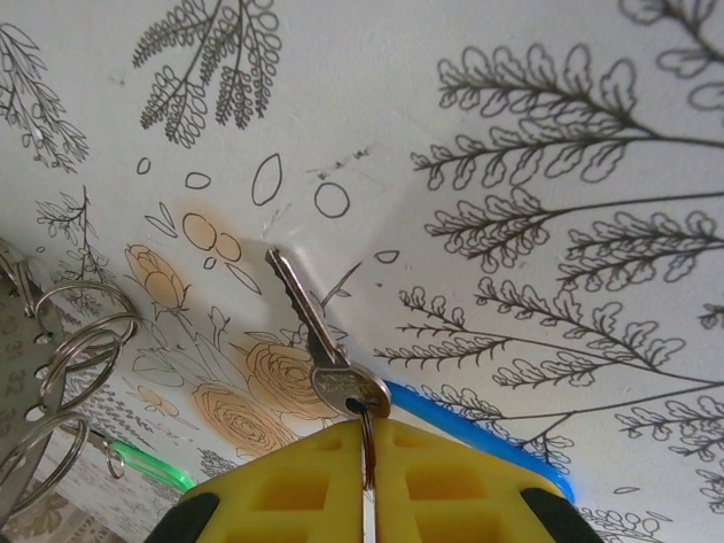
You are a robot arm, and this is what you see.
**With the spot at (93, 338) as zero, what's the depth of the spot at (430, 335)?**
-31mm

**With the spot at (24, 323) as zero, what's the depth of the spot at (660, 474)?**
-45mm

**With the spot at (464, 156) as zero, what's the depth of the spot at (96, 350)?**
74mm

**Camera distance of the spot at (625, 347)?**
60mm

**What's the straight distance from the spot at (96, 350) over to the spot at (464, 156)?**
120mm

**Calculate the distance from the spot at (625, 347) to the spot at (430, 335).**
29mm

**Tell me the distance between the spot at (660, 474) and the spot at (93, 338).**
119mm

